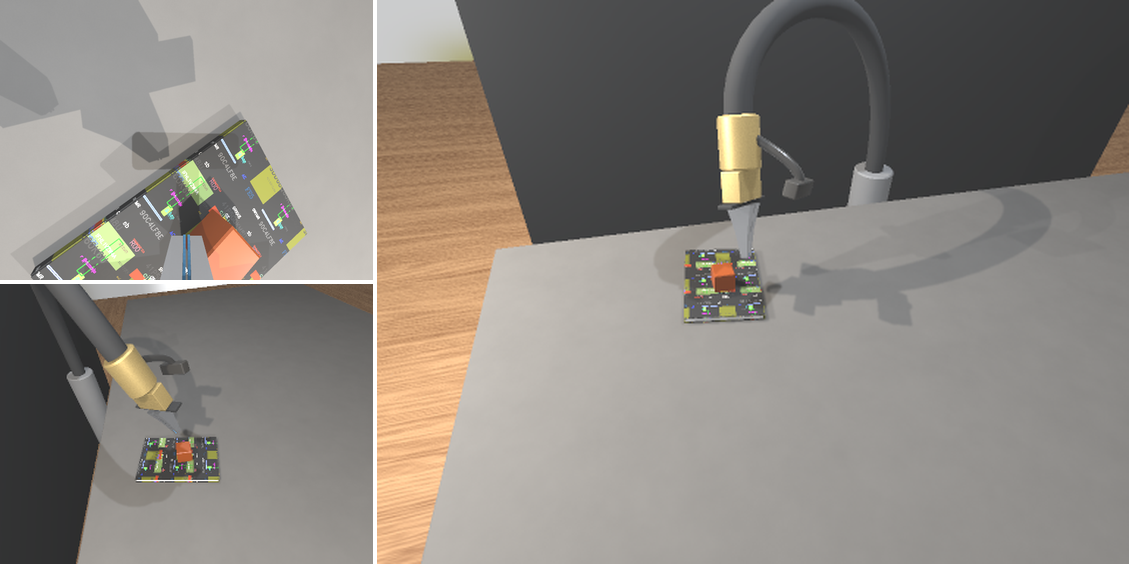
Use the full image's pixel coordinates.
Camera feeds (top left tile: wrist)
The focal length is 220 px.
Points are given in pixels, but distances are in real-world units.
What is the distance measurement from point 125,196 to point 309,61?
0.643 ft

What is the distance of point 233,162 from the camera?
0.557 feet

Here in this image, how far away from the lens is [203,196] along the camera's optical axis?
163 millimetres

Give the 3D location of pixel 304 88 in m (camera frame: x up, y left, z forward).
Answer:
(0.047, -0.108, 0.199)

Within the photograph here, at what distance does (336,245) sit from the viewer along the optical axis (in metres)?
0.222

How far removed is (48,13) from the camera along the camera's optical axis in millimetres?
135

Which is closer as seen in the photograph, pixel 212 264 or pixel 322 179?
pixel 212 264

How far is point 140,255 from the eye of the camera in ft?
0.495

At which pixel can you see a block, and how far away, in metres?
(225, 248), 0.134 metres

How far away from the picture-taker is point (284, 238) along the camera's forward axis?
18.9 cm

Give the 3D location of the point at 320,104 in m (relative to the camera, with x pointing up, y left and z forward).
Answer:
(0.033, -0.127, 0.206)

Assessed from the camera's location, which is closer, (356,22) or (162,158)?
(162,158)

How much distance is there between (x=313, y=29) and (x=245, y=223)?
0.182 meters

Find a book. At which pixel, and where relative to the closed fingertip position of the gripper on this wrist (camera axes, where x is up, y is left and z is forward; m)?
(178,209), offset (0.004, 0.006, 0.043)

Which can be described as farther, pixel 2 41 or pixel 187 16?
pixel 187 16

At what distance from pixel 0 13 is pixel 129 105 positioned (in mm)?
88

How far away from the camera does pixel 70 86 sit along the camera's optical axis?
0.461 feet

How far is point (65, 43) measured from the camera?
13.8 cm

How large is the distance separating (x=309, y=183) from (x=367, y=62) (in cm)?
13.9
